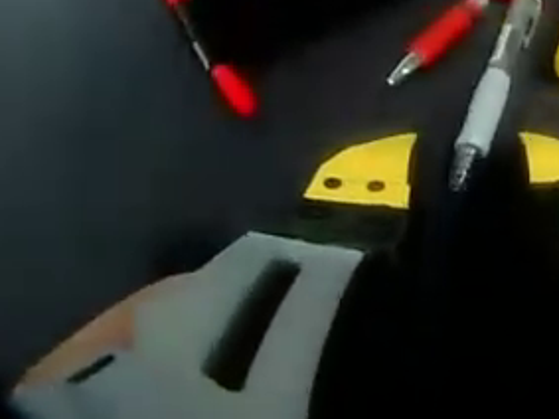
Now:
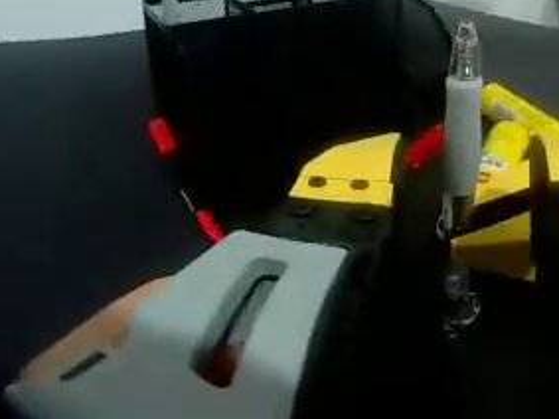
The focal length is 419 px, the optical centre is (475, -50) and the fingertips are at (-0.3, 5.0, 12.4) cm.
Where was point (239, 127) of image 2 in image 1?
out of view
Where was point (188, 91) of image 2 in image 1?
out of view
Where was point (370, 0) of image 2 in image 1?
out of view
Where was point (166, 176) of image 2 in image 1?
[181, 32]
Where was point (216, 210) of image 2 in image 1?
[236, 63]
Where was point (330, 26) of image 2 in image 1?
out of view
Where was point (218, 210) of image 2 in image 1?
[239, 63]
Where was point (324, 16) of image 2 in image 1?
out of view
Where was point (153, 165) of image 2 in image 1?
[162, 21]
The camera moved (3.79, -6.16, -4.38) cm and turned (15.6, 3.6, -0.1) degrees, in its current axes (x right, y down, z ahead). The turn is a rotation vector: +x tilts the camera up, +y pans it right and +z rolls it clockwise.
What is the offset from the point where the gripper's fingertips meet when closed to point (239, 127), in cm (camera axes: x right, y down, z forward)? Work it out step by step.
Match in image 1: out of view, so can't triangulate
Depth ≈ 23.4 cm
Right of the camera ≈ -16.0 cm
Down from the camera ≈ 12.0 cm
From the fingertips = (right, down, depth) - fingertips = (-16.0, 12.0, 23.4) - (-0.3, 5.0, 12.4) = (-15.7, 7.0, 11.0) cm
Between the fingers? no
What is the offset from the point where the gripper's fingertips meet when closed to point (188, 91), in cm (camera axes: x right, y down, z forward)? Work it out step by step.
Match in image 1: out of view, so can't triangulate
Depth ≈ 20.2 cm
Right of the camera ≈ -17.6 cm
Down from the camera ≈ 8.6 cm
From the fingertips = (right, down, depth) - fingertips = (-17.6, 8.6, 20.2) - (-0.3, 5.0, 12.4) = (-17.3, 3.6, 7.8) cm
Between the fingers? no
